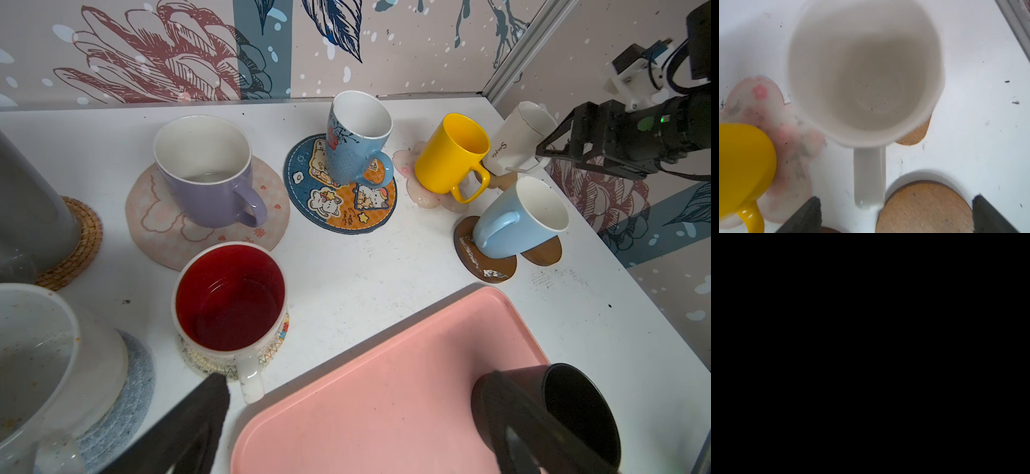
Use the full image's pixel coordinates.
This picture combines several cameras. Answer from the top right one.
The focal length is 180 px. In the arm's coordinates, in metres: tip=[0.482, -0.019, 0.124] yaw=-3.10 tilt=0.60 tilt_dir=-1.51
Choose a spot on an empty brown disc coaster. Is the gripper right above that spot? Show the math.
Empty brown disc coaster: pixel (918, 222)
Going straight down, the gripper lands at: (897, 165)
Offset right in the picture ≈ 0.022 m
Offset up in the picture ≈ -0.051 m
Picture right, in the arm's axes = (cos(yaw), sin(yaw)) = (cos(-3.10), sin(-3.10)) = (-0.999, -0.042)
Picture up, in the arm's axes = (-sin(yaw), cos(yaw)) = (0.042, -0.999)
Move = offset right · picture right + offset up · picture up = 0.022 · (-0.999, -0.042) + (-0.051) · (0.042, -0.999) = (-0.024, 0.050) m
Goal = tip + move = (0.482, -0.019) + (-0.024, 0.050) = (0.458, 0.031) m
Distance to move = √((-0.024)² + 0.050²) = 0.055 m
Lined up (within 0.02 m)? 0.055 ≥ 0.02, so no
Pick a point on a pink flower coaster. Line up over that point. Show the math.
Pink flower coaster: pixel (789, 138)
Going straight down, the gripper lands at: (897, 165)
Offset right in the picture ≈ -0.123 m
Offset up in the picture ≈ 0.026 m
Picture right, in the arm's axes = (cos(yaw), sin(yaw)) = (cos(-3.10), sin(-3.10)) = (-0.999, -0.042)
Picture up, in the arm's axes = (-sin(yaw), cos(yaw)) = (0.042, -0.999)
Move = offset right · picture right + offset up · picture up = -0.123 · (-0.999, -0.042) + 0.026 · (0.042, -0.999) = (0.124, -0.021) m
Goal = tip + move = (0.482, -0.019) + (0.124, -0.021) = (0.606, -0.040) m
Distance to move = √(0.124² + (-0.021)²) = 0.126 m
Lined up to begin with (within 0.02 m)? 0.126 ≥ 0.02, so no
